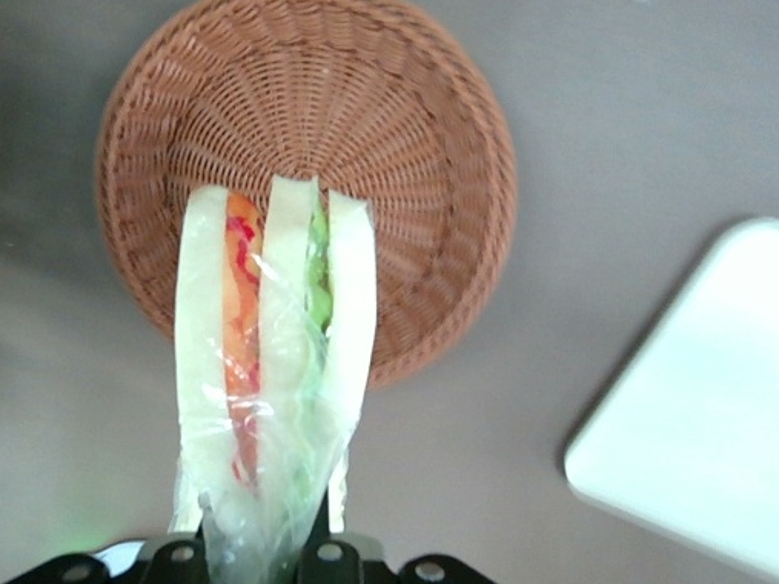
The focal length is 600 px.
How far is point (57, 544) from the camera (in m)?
0.638
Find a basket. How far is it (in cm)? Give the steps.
Pixel: (303, 74)
Edge pixels: (105, 120), (514, 220)
Size in pixels = √((514 - 105)² + (220 - 120)²) = 421 px
True size ≈ 28.5 cm
Depth = focal length × true size / size in pixels = 600 × 28.5 / 421 = 40.6 cm
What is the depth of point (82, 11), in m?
0.432
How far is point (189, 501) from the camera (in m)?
0.137
